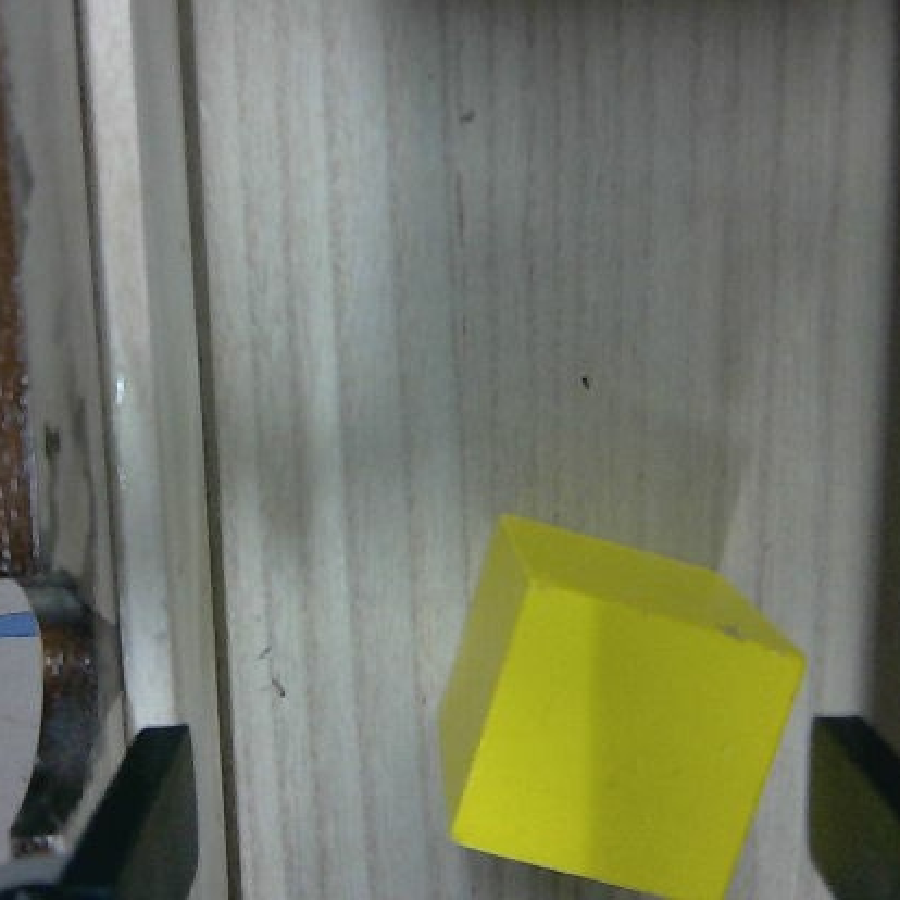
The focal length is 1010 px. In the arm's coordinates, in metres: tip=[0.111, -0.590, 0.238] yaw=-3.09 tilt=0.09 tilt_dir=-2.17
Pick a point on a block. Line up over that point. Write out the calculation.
Block: at (620, 694)
Spot straight below the gripper: (485, 712)
Error right in the picture ≈ 0.023 m
Error up in the picture ≈ 0.003 m
Picture right, in the arm's axes = (cos(yaw), sin(yaw)) = (cos(-3.09), sin(-3.09)) = (-0.999, -0.052)
Picture up, in the arm's axes = (-sin(yaw), cos(yaw)) = (0.052, -0.999)
Move = error right × picture right + error up × picture up = 0.023 × (-0.999, -0.052) + 0.003 × (0.052, -0.999) = (-0.023, -0.004) m
New position = tip + move = (0.111, -0.590) + (-0.023, -0.004) = (0.088, -0.594) m
Distance to move = √((-0.023)² + (-0.004)²) = 0.023 m
Lined up before the move (within 0.02 m)? 0.023 ≥ 0.02, so no
